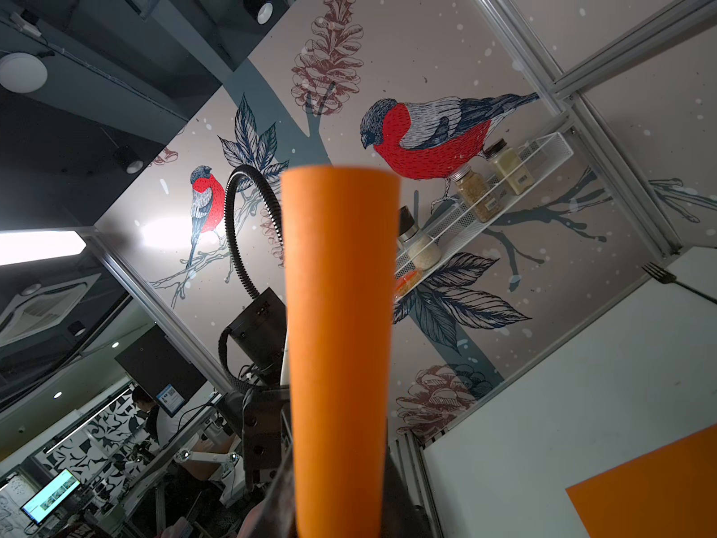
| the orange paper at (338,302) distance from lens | 5.4 centimetres |
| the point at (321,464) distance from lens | 6.3 centimetres |
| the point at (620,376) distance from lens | 57.6 centimetres |
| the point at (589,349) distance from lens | 65.8 centimetres |
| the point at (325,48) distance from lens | 67.9 centimetres |
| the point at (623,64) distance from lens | 55.2 centimetres |
